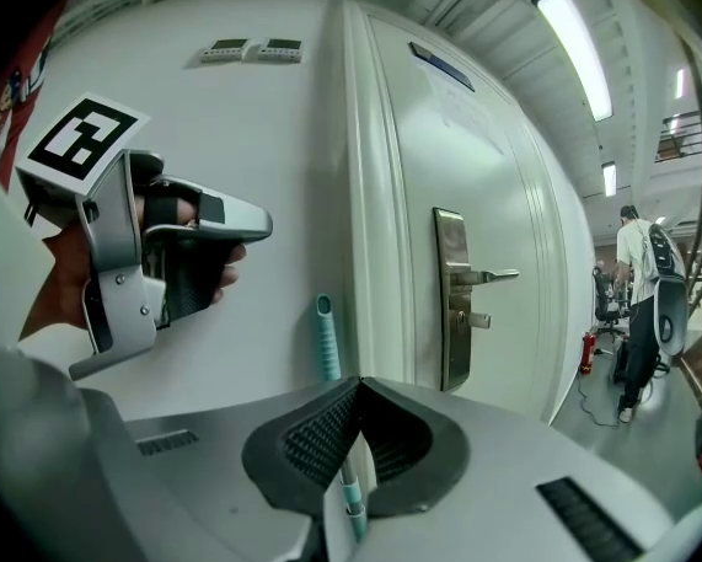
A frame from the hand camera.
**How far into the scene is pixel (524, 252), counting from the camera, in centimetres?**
~45.0 centimetres

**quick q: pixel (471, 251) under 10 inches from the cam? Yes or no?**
no

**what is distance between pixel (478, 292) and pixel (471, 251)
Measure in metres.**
~0.087 metres

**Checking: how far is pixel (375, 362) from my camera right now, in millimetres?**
~232 millimetres

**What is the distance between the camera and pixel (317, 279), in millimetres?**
~231 millimetres

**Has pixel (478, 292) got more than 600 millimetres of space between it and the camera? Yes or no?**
no

